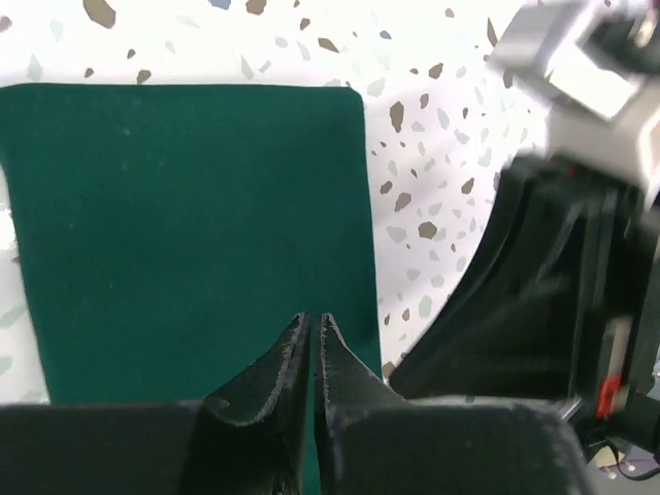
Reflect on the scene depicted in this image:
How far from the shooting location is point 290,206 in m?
0.290

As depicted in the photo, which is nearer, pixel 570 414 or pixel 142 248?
pixel 570 414

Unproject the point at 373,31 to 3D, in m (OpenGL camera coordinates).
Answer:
(0.029, 0.172, -0.314)

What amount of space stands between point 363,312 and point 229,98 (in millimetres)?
191

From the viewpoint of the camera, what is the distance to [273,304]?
0.292m

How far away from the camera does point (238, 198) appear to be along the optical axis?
271mm

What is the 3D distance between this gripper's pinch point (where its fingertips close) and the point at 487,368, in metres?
0.090

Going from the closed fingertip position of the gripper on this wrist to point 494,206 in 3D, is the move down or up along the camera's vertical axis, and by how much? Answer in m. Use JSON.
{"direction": "up", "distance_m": 0.044}

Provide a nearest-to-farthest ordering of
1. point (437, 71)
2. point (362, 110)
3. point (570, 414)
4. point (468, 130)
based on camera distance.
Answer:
point (570, 414) → point (362, 110) → point (437, 71) → point (468, 130)

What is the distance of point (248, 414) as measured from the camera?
66mm

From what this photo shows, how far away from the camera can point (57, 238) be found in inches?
8.82

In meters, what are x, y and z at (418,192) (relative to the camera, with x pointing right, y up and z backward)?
(0.071, 0.051, -0.350)

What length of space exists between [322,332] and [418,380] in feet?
0.284

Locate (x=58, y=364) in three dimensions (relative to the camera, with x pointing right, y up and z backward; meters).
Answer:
(-0.162, -0.066, -0.232)

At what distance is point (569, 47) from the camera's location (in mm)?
125

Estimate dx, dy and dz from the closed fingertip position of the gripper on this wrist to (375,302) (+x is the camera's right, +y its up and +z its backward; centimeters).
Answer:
(4.1, -1.9, -19.2)

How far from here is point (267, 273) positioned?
0.942 feet

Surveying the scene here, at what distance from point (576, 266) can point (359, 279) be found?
0.194 meters

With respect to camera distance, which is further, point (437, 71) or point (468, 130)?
point (468, 130)

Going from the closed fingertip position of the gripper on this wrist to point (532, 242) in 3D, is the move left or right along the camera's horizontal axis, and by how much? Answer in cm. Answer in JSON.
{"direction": "right", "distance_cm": 8.4}

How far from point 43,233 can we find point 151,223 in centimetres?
5.5

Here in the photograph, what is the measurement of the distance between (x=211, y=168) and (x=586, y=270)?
0.216 metres

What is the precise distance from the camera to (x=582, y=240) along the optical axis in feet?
0.465

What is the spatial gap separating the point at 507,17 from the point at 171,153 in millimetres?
338

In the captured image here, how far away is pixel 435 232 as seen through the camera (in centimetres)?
36.5

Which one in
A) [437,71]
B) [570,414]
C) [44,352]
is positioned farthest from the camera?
[437,71]
